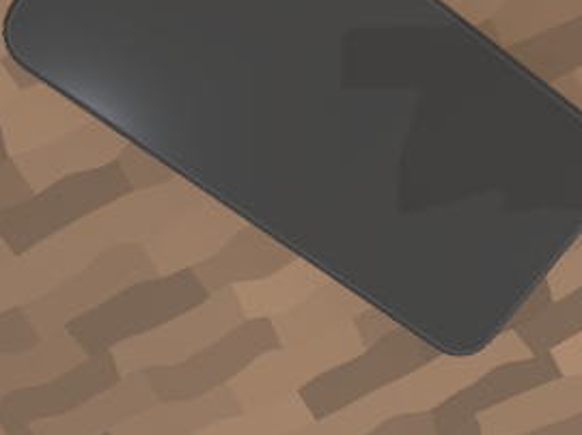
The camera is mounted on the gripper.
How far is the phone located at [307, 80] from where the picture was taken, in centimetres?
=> 19.6 cm
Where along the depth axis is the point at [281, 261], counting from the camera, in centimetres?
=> 21.5 cm
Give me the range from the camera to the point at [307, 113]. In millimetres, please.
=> 198 mm
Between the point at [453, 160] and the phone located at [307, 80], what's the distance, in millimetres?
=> 40 mm
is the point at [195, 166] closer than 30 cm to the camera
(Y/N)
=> Y
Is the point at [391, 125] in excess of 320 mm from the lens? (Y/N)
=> N
